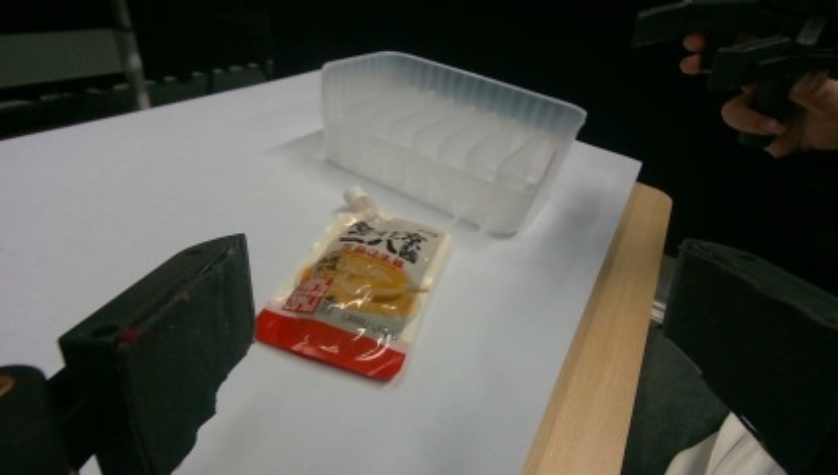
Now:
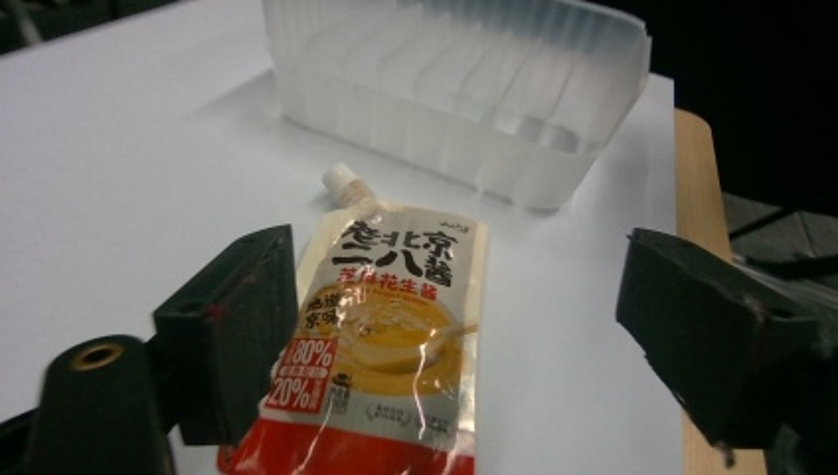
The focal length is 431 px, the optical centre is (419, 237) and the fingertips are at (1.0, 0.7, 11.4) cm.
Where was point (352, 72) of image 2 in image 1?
[374, 130]
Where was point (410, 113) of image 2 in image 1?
[408, 159]
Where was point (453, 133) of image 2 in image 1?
[436, 174]
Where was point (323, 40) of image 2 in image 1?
[357, 108]
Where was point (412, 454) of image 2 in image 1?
[365, 342]
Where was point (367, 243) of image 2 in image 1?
[364, 233]
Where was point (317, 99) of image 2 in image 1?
[348, 147]
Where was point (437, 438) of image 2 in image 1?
[383, 337]
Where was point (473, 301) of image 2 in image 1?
[429, 275]
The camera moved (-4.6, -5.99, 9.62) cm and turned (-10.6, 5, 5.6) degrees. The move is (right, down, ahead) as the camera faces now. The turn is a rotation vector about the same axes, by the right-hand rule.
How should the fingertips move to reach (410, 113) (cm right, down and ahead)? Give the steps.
Match in image 1: (408, 159)
Lens distortion: small
With the camera's turn undone = (408, 159) rotated by (10.6, -5, -5.6) degrees = (356, 75)
Shift in x = 356 - 410 = -54 px
Pixels from centre = 356 - 419 = -63 px
Depth = (focal length * move right - pixels from centre * move ahead) / shift = (431 * (-4.6) - (-63) * 9.62) / (-54) = (-1982.6 - (-606.06)) / (-54) = -1376.54 / (-54) = 25.5 cm
Right of the camera = (x - centre x) * depth / focal length = (410 - 419) * 25.5 / 431 = -0.5 cm
Down from the camera = (y - centre y) * depth / focal length = (113 - 237) * 25.5 / 431 = -7.3 cm
Offset = (right, down, depth) - fingertips = (-0.5, -7.3, 25.5) - (1.0, 0.7, 11.4) = (-1.5, -8.0, 14.1) cm
Is that point where the fingertips would close? no
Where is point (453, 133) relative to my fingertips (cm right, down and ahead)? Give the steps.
Match in image 1: (436, 174)
Lens distortion: small
With the camera's turn undone = (436, 174) rotated by (10.6, -5, -5.6) degrees = (388, 90)
Shift in x = 388 - 453 = -65 px
Pixels from centre = 388 - 419 = -31 px
Depth = (focal length * move right - pixels from centre * move ahead) / shift = (431 * (-4.6) - (-31) * 9.62) / (-65) = (-1982.6 - (-298.22)) / (-65) = -1684.38 / (-65) = 25.9 cm
Right of the camera = (x - centre x) * depth / focal length = (453 - 419) * 25.9 / 431 = 2.0 cm
Down from the camera = (y - centre y) * depth / focal length = (133 - 237) * 25.9 / 431 = -6.2 cm
Offset = (right, down, depth) - fingertips = (2.0, -6.2, 25.9) - (1.0, 0.7, 11.4) = (1.0, -6.9, 14.5) cm
Is that point where the fingertips would close? no
